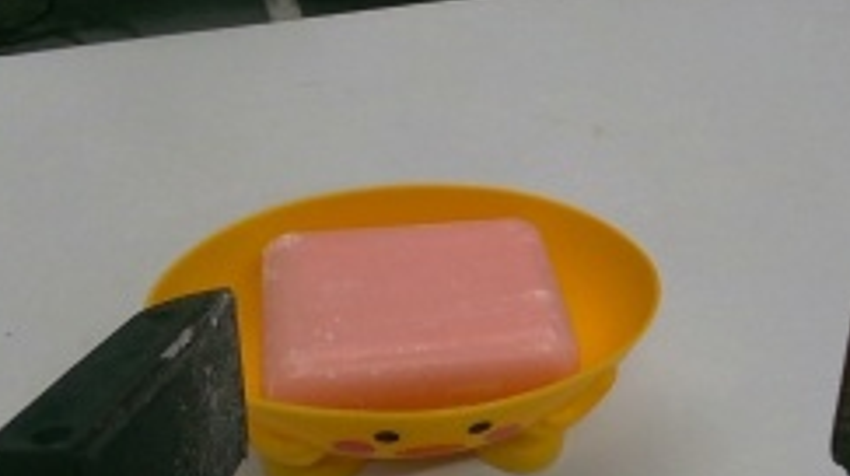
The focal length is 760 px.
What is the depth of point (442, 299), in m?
0.188
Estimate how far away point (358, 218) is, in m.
0.213
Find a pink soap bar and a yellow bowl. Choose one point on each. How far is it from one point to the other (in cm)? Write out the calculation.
Pink soap bar: pixel (418, 316), depth ≈ 18.3 cm
Yellow bowl: pixel (313, 442), depth ≈ 17.5 cm
Difference in the image plane ≈ 3.7 cm
Depth difference = 18.3 − 17.5 = 0.8 cm
Distance = √(difference in the image plane² + depth difference²) = √(3.7² + 0.8²) = 3.8 cm
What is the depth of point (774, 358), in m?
0.254
